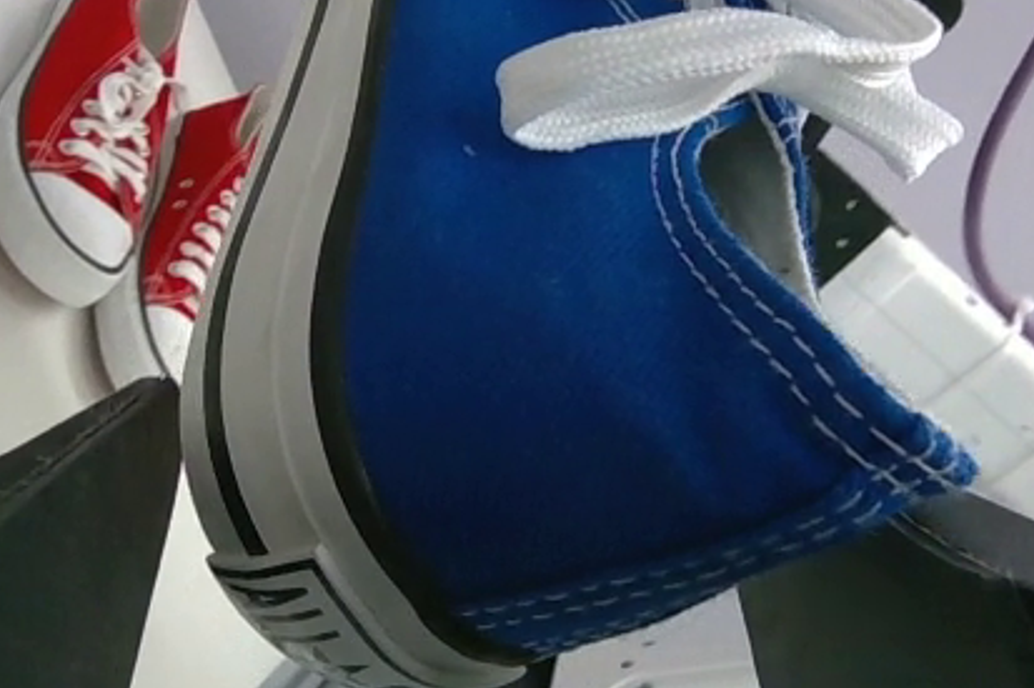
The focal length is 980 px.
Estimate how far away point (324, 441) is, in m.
0.101
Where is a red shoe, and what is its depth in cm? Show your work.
Location: (66, 146)
Endpoints: (0, 98), (162, 142)
Apparent size = √((162 - 0)² + (142 - 98)²) = 168 px
Actual size ≈ 8.9 cm
Distance from the camera = focal length × actual size / apparent size = 980 × 8.9 / 168 = 51.9 cm
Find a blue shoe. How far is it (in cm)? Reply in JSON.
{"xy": [496, 323], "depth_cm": 10.3}
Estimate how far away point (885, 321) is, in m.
0.381
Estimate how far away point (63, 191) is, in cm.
48.3
